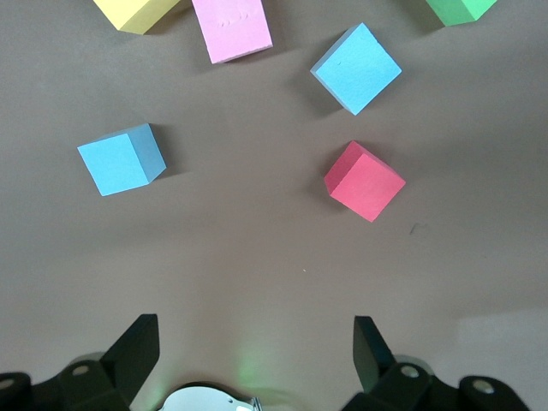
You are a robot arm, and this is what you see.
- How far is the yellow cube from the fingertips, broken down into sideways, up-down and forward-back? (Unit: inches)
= left 4.8, up 8.8 and forward 6.1
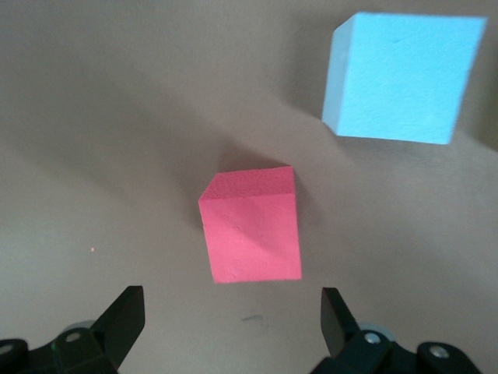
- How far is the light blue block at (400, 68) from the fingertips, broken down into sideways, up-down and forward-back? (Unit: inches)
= right 3.3, up 4.9 and back 0.2
